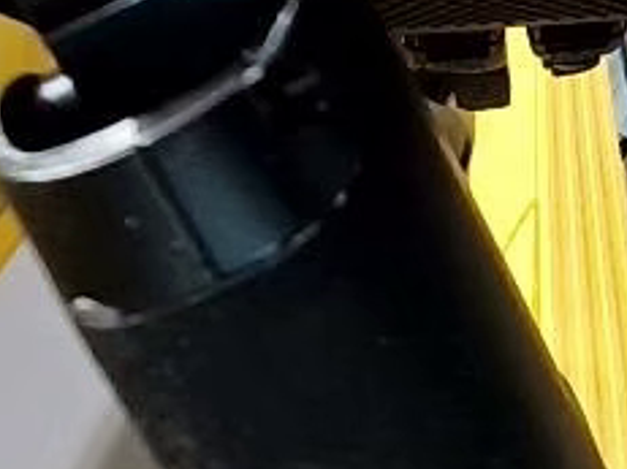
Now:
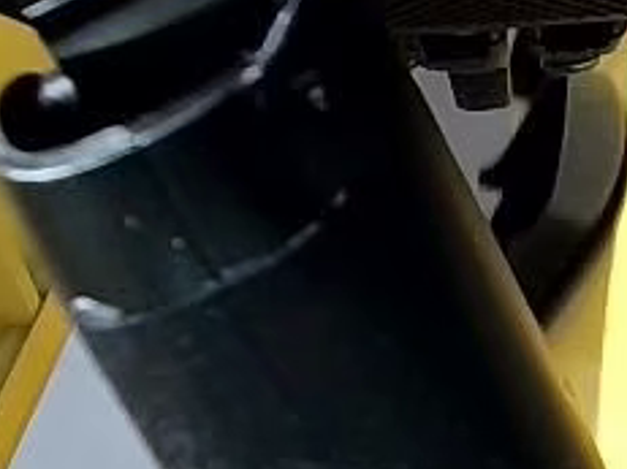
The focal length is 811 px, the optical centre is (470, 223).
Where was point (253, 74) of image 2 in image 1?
on the gripper
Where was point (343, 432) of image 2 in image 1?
on the gripper
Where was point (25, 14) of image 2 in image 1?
on the gripper
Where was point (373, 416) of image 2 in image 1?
on the gripper
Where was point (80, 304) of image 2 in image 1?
on the gripper
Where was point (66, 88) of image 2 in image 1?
on the gripper
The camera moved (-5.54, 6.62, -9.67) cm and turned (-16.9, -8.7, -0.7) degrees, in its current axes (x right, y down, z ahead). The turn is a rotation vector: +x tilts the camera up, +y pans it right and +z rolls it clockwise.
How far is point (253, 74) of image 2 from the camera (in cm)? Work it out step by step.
Same point in image 1: it moves with the camera, so can't triangulate
Depth ≈ 5.4 cm
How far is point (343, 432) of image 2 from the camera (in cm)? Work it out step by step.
Same point in image 1: it moves with the camera, so can't triangulate
Depth ≈ 6.3 cm
